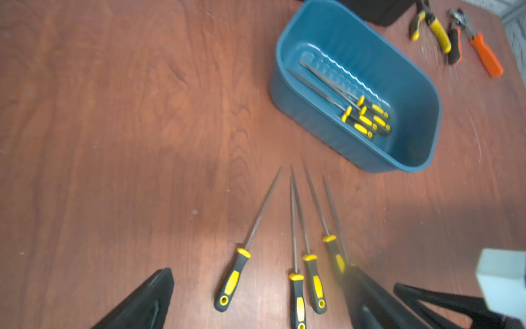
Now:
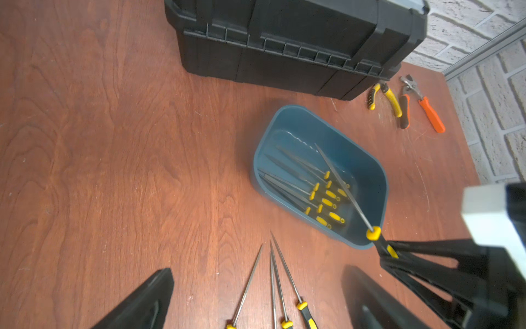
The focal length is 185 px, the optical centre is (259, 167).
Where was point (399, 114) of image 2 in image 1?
[448, 48]
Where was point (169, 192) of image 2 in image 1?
[173, 94]
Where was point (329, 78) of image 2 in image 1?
out of view
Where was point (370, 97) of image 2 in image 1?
[412, 26]
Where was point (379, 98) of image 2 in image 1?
[423, 29]
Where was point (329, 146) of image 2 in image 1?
[365, 66]
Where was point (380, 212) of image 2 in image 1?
[430, 136]
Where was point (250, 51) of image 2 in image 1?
out of view
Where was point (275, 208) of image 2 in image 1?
[298, 130]
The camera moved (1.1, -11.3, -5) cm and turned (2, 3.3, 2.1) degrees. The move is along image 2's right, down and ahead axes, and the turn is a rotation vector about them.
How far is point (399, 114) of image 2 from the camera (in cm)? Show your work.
In image 1: (448, 48)
Lens distortion: small, but non-square pixels can throw off triangulation
Depth by eye ≈ 48.4 cm
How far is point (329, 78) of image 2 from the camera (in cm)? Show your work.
In image 1: out of view, so can't triangulate
Depth by eye ≈ 36.5 cm
